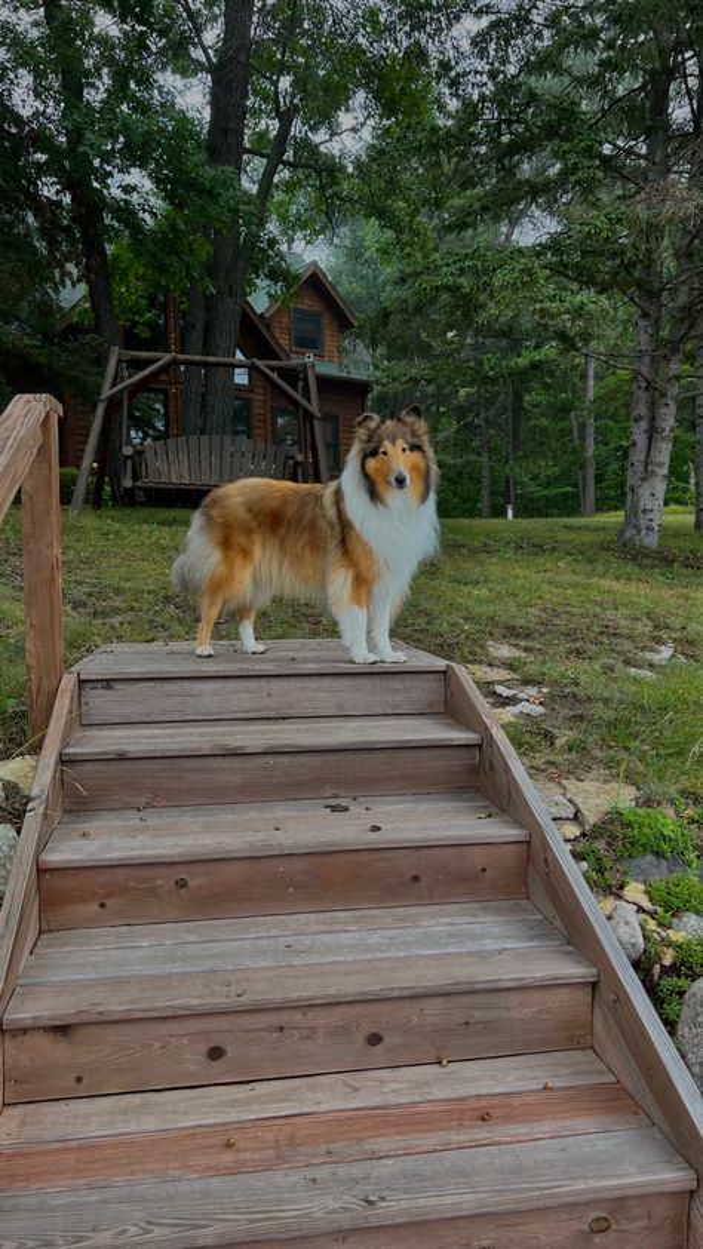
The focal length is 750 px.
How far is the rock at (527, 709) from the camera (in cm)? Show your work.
Edge pixels: (505, 708), (545, 709)
True span ≈ 19.0 cm
Apparent span = √((545 − 505)² + (709 − 708)²) = 40 px
Distance from the camera = focal length × true span ÷ apparent span = 750 × 19.0 ÷ 40 = 356.2 cm
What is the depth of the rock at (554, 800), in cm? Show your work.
Edge pixels: (543, 780), (564, 821)
True span ≈ 17.3 cm
Apparent span = √((564 − 543)² + (821 − 780)²) = 46 px
Distance from the camera = focal length × true span ÷ apparent span = 750 × 17.3 ÷ 46 = 282.1 cm
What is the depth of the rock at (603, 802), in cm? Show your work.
Edge pixels: (563, 793), (637, 793)
True span ≈ 28.9 cm
Apparent span = 637 − 563 = 74 px
Distance from the camera = focal length × true span ÷ apparent span = 750 × 28.9 ÷ 74 = 292.9 cm
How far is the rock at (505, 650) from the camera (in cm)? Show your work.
Edge pixels: (487, 652), (527, 655)
True span ≈ 24.0 cm
Apparent span = √((527 − 487)² + (655 − 652)²) = 40 px
Distance from the camera = focal length × true span ÷ apparent span = 750 × 24.0 ÷ 40 = 450.0 cm
